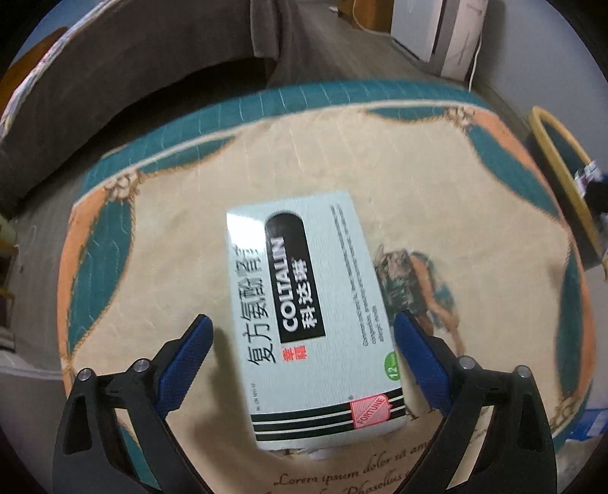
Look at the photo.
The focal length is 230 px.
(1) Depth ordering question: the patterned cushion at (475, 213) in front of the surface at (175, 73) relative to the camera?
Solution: Yep
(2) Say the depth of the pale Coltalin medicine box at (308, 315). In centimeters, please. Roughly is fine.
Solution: 10
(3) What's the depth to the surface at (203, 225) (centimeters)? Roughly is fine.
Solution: 14
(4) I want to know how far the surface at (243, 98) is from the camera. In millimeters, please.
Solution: 176
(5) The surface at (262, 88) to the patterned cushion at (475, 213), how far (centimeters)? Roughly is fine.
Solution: 69
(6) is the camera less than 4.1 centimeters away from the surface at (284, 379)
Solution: Nope
